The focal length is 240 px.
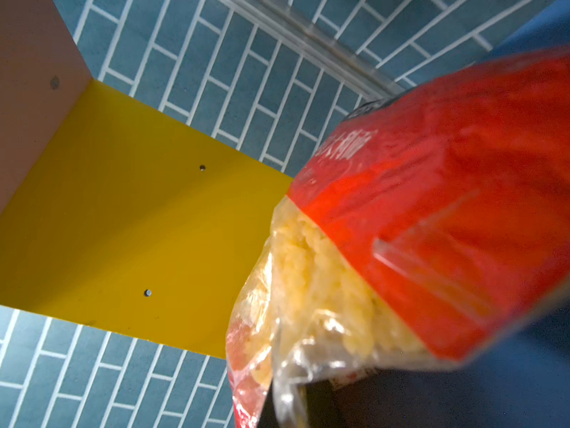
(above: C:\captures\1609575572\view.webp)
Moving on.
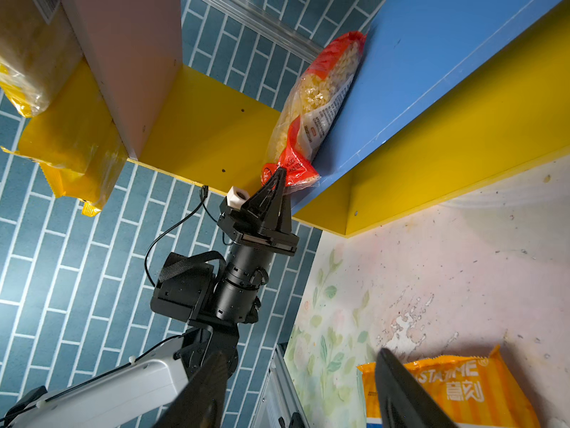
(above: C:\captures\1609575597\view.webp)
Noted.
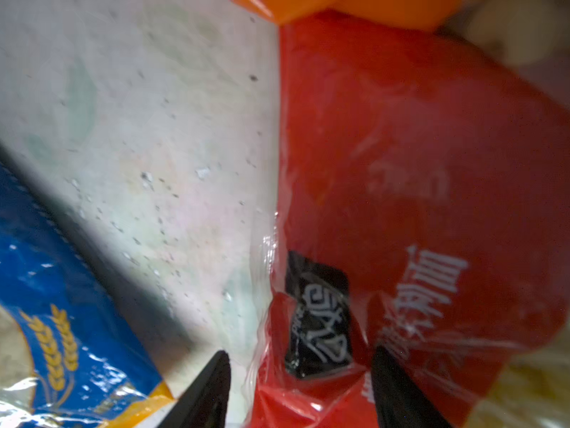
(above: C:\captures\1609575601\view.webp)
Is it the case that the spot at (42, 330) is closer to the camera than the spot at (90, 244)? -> Yes
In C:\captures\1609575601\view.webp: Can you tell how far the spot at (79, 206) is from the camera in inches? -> 5.5
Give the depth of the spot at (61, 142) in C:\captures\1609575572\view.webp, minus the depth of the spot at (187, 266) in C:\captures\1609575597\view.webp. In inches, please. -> -2.4
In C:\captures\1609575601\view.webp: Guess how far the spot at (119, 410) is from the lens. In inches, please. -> 5.0
